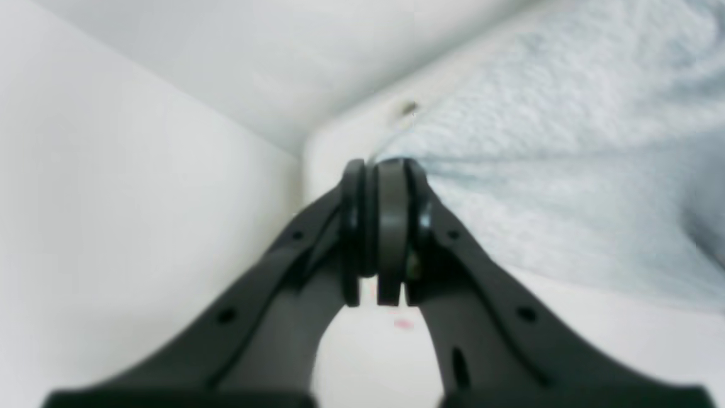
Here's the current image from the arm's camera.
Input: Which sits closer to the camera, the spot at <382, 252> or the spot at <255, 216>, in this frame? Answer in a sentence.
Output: Weighing the spot at <382, 252> against the spot at <255, 216> for camera distance, the nearer is the spot at <382, 252>.
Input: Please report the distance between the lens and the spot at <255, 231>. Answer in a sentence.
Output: From where the picture was taken, the spot at <255, 231> is about 66.2 centimetres away.
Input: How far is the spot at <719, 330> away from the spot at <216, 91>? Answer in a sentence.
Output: The real-world distance between the spot at <719, 330> and the spot at <216, 91> is approximately 75.8 centimetres.
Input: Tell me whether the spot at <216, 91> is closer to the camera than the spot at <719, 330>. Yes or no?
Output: No
